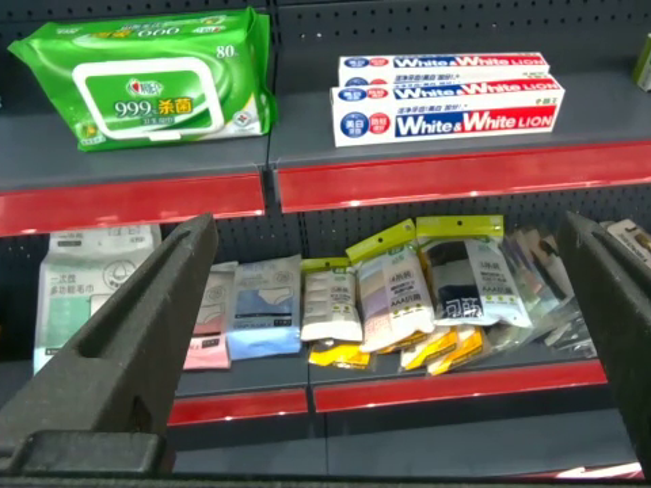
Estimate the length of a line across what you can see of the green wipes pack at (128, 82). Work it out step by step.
Physical size ≈ 19.0 cm
Endpoints: (44, 89), (265, 73)
Apparent size = sqrt((265 - 44)^2 + (89 - 73)^2) = 222 px
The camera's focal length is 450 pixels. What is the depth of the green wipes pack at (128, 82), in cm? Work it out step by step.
Distance = focal length * physical size / apparent size = 450 * 19.0 / 222 = 38.5 cm
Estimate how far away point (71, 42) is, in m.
0.368
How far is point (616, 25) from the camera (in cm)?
63.6
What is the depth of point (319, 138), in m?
0.438
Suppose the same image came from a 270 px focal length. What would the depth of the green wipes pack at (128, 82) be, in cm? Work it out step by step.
Distance = focal length * physical size / apparent size = 270 * 19.0 / 222 = 23.1 cm
